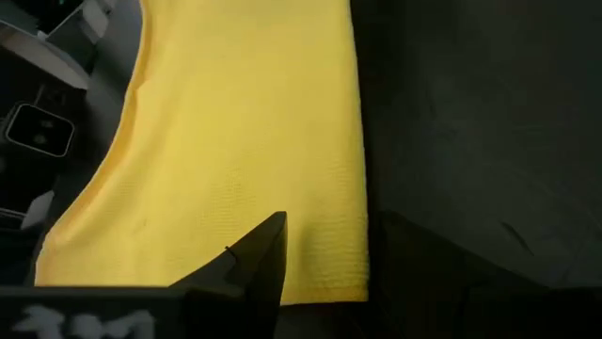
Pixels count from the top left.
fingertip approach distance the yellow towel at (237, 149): 5 centimetres
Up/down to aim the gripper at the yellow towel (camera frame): up
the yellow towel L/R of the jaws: left
